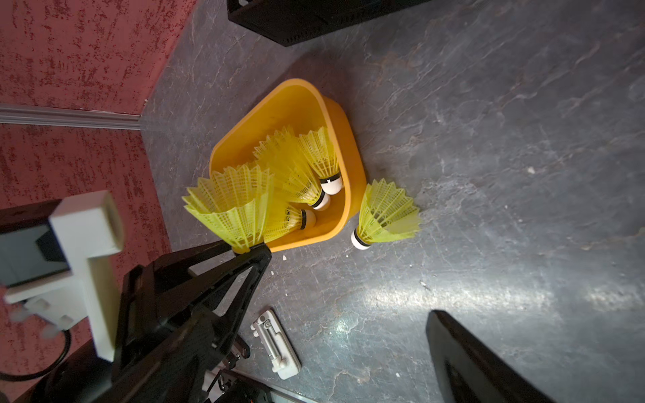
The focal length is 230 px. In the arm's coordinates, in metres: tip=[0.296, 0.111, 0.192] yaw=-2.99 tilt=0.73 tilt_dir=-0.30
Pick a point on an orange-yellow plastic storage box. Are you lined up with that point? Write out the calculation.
Orange-yellow plastic storage box: at (294, 105)
Spot straight below the gripper: (430, 225)
Error right in the picture ≈ -0.155 m
Error up in the picture ≈ 0.123 m
Picture right, in the arm's axes = (cos(yaw), sin(yaw)) = (cos(-2.99), sin(-2.99)) = (-0.989, -0.151)
Picture up, in the arm's axes = (-sin(yaw), cos(yaw)) = (0.151, -0.989)
Move = error right * picture right + error up * picture up = -0.155 * (-0.989, -0.151) + 0.123 * (0.151, -0.989) = (0.172, -0.098) m
New position = tip + move = (0.296, 0.111) + (0.172, -0.098) = (0.468, 0.013) m
Distance to move = sqrt(0.172^2 + (-0.098)^2) = 0.198 m
Lined up (within 0.02 m)? 0.198 >= 0.02, so no
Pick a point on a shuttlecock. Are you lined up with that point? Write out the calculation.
Shuttlecock: at (388, 216)
Spot straight below the gripper: (430, 225)
Error right in the picture ≈ -0.030 m
Error up in the picture ≈ 0.012 m
Picture right, in the arm's axes = (cos(yaw), sin(yaw)) = (cos(-2.99), sin(-2.99)) = (-0.989, -0.151)
Picture up, in the arm's axes = (-sin(yaw), cos(yaw)) = (0.151, -0.989)
Move = error right * picture right + error up * picture up = -0.030 * (-0.989, -0.151) + 0.012 * (0.151, -0.989) = (0.031, -0.007) m
New position = tip + move = (0.296, 0.111) + (0.031, -0.007) = (0.327, 0.104) m
Distance to move = sqrt(0.031^2 + (-0.007)^2) = 0.032 m
Lined up (within 0.02 m)? 0.032 >= 0.02, so no
